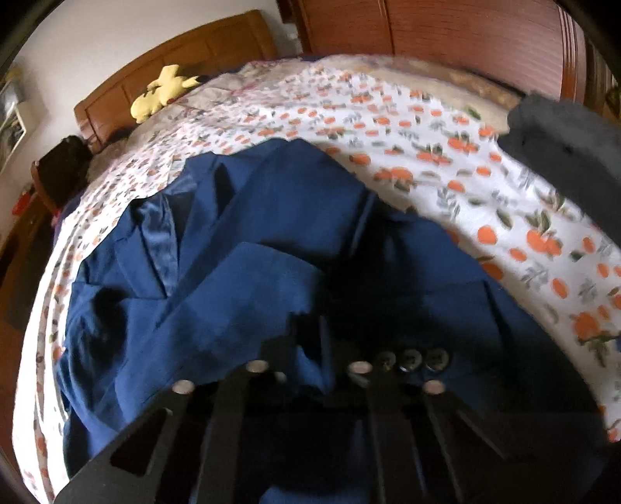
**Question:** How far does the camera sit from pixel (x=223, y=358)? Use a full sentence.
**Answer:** In camera coordinates, pixel (x=223, y=358) has a depth of 5.1 inches.

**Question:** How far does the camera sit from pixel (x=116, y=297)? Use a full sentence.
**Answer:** In camera coordinates, pixel (x=116, y=297) has a depth of 8.9 inches.

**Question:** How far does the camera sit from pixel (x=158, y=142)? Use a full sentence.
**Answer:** In camera coordinates, pixel (x=158, y=142) has a depth of 25.9 inches.

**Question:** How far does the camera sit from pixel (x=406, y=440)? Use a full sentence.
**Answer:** In camera coordinates, pixel (x=406, y=440) has a depth of 1.8 inches.

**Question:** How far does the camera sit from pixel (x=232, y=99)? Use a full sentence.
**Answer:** In camera coordinates, pixel (x=232, y=99) has a depth of 28.1 inches.

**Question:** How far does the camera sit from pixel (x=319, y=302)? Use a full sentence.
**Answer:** In camera coordinates, pixel (x=319, y=302) has a depth of 5.0 inches.

